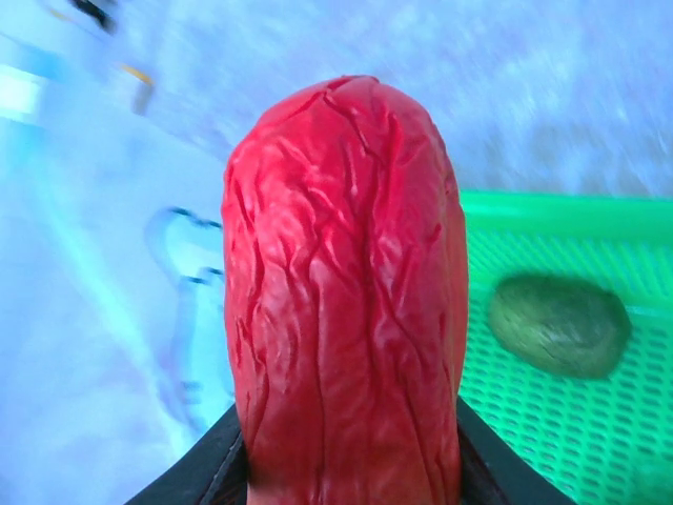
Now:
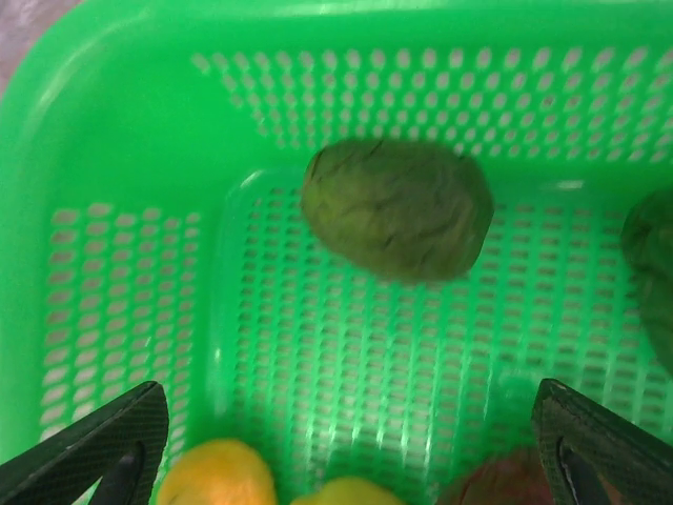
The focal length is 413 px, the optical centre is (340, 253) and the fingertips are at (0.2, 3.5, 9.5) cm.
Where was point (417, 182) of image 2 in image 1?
[575, 310]
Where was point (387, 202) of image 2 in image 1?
[553, 321]
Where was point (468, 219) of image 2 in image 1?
[612, 338]
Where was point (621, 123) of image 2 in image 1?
out of view
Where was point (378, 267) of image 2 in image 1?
[540, 365]
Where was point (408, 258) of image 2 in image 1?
[566, 361]
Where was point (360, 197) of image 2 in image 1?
[533, 316]
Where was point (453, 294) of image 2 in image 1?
[597, 391]
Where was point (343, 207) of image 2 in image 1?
[520, 321]
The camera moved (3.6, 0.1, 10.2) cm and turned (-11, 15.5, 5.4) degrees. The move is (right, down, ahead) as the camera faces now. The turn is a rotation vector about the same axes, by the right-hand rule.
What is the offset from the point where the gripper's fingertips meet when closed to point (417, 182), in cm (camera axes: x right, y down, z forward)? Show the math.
In image 1: (575, 310)
Lens distortion: small
With the camera's turn undone = (575, 310) rotated by (11, -15.5, -5.4) degrees = (444, 213)
Shift in y = 213 − 182 = 31 px
Pixels from centre = 213 − 253 = -40 px
Depth = (focal length × move down − pixels from centre × move ahead) / shift = (413 × 0.1 − (-40) × 10.2) / 31 = (41.3 − (-408)) / 31 = 449.3 / 31 = 14.5 cm
Right of the camera = (x − centre x) × depth / focal length = (417 − 340) × 14.5 / 413 = 2.7 cm
Down from the camera = (y − centre y) × depth / focal length = (182 − 253) × 14.5 / 413 = -2.5 cm
From the fingertips = (right, down, depth) − fingertips = (2.7, -2.5, 14.5) − (0.2, 3.5, 9.5) = (2.5, -6.0, 5.0) cm
Between the fingers? no
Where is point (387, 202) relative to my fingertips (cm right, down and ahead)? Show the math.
In image 1: (553, 321)
Lens distortion: small, but the shift is too small to rely on once the turn is undone
Depth by eye ≈ 14.1 cm
Right of the camera = (x − centre x) × depth / focal length = (387 − 340) × 14.1 / 413 = 1.6 cm
Down from the camera = (y − centre y) × depth / focal length = (202 − 253) × 14.1 / 413 = -1.7 cm
From the fingertips = (right, down, depth) − fingertips = (1.6, -1.7, 14.1) − (0.2, 3.5, 9.5) = (1.4, -5.2, 4.6) cm
Between the fingers? no
